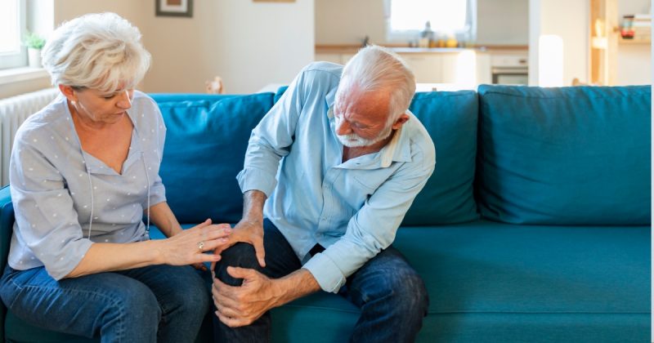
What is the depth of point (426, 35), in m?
8.242
